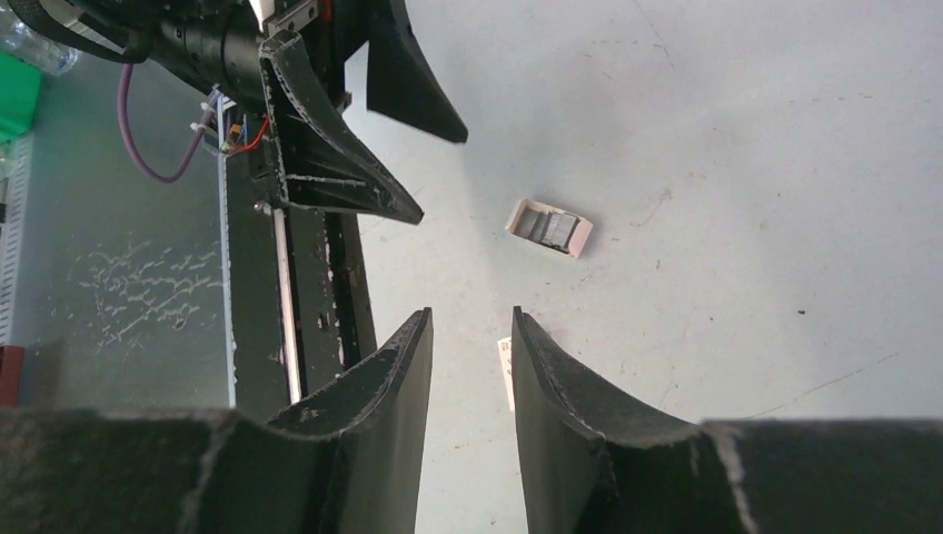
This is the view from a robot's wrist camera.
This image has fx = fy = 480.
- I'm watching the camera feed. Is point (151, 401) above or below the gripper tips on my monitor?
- Below.
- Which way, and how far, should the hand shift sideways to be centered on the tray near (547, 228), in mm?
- Right: 60 millimeters.
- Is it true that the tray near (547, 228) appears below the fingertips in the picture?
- No.
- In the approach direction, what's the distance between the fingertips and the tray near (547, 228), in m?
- 0.187 meters.
